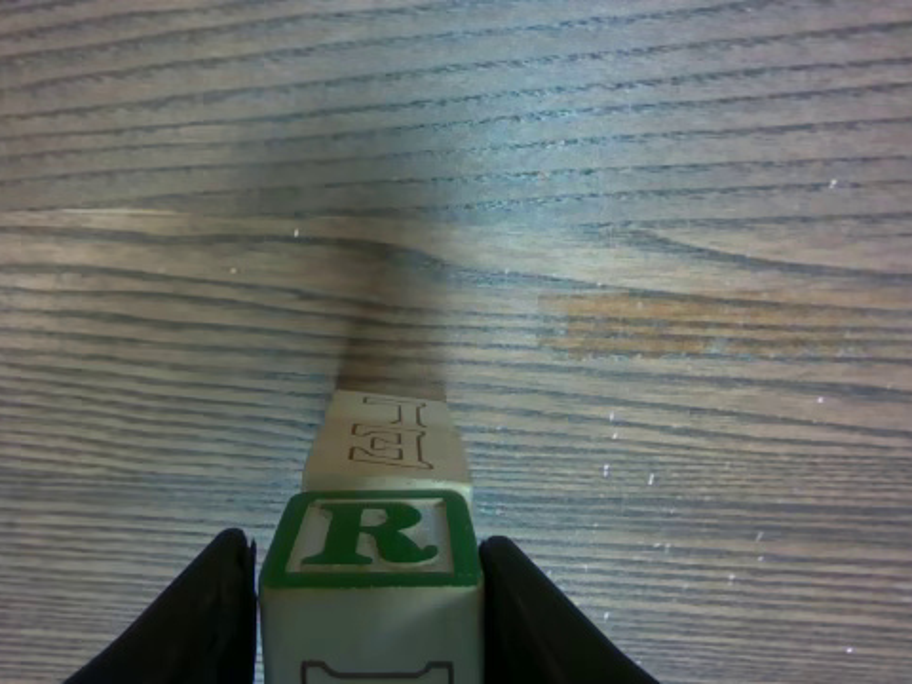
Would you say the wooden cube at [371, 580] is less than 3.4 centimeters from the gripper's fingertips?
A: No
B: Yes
B
